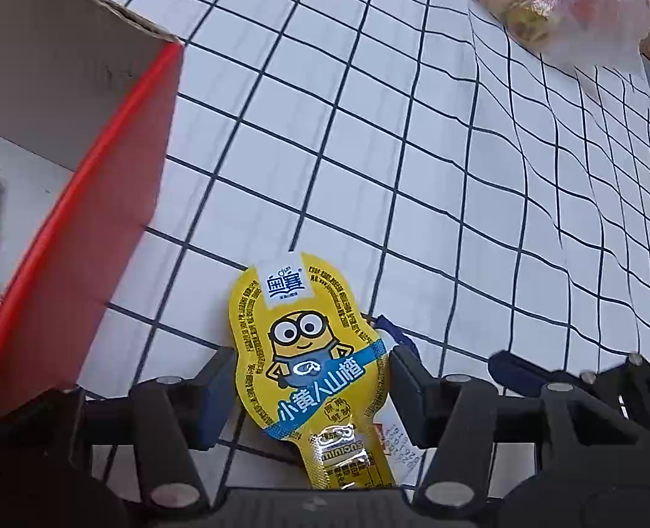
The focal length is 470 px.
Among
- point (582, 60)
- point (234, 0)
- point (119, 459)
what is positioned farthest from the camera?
point (582, 60)

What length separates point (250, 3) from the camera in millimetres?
266

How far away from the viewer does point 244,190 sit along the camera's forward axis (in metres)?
0.23

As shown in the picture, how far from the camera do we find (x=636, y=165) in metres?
0.41

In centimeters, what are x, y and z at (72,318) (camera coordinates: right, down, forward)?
(-7.4, 1.7, 12.3)

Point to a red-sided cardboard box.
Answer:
(117, 235)

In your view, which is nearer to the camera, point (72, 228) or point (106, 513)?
point (106, 513)

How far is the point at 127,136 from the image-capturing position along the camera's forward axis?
4.05 inches

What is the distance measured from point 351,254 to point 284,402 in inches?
4.21

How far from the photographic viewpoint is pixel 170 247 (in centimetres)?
20.2

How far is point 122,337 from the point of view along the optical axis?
182mm

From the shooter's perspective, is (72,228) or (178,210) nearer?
(72,228)

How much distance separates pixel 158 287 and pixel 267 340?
67mm

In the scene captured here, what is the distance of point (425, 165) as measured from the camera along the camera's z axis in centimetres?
27.7

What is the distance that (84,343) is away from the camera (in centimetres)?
15.8

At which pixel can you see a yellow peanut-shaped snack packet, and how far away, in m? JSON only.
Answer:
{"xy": [305, 353], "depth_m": 0.155}

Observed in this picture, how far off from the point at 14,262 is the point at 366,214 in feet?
0.58

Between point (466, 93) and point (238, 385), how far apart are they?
0.867ft

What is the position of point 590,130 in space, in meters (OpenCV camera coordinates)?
(0.255, -0.124, 0.382)
